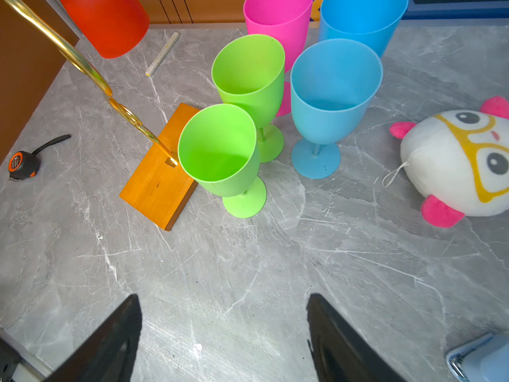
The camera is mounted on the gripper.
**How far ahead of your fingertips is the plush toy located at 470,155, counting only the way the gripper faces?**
6.2 in

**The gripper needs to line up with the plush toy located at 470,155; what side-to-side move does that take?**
10.5 in to the right

